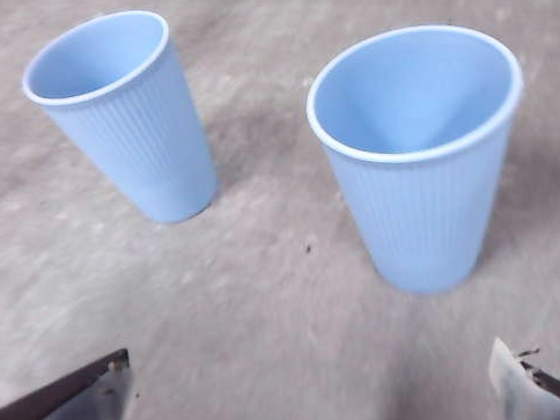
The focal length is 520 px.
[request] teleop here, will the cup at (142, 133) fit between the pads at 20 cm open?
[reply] yes
